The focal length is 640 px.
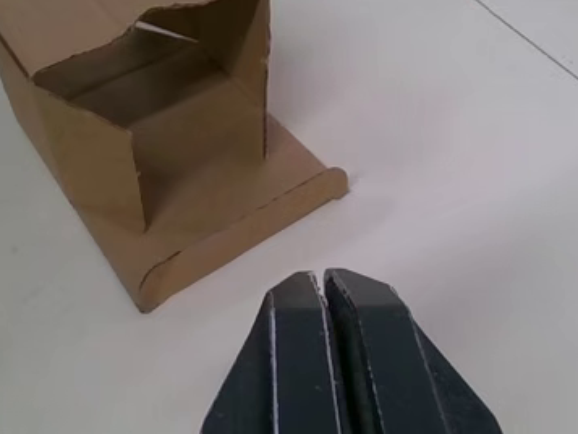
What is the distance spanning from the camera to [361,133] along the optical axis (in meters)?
0.299

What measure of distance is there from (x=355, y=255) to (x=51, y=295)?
12.3 centimetres

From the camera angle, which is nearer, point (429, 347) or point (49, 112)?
point (429, 347)

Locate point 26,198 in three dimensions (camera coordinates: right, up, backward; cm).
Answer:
(-11.7, 0.8, -28.1)

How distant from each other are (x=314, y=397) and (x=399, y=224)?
0.208 metres

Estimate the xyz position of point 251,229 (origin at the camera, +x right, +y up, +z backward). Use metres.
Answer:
(-0.015, -0.005, -0.255)

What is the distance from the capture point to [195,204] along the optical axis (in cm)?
26.8

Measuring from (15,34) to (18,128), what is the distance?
0.259ft

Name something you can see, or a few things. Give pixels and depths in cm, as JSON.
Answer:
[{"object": "small cardboard box", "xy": [130, 96], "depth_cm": 30.5}]

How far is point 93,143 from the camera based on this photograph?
0.243 m

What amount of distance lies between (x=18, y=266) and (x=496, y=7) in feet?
0.921

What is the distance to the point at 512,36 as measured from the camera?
0.340 meters

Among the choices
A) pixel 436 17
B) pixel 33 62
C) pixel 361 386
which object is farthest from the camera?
pixel 436 17

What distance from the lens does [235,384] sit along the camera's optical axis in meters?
0.069

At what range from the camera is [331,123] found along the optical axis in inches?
11.96

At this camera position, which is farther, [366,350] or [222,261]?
[222,261]

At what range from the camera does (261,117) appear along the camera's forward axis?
0.289 m

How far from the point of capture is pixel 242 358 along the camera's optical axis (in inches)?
2.87
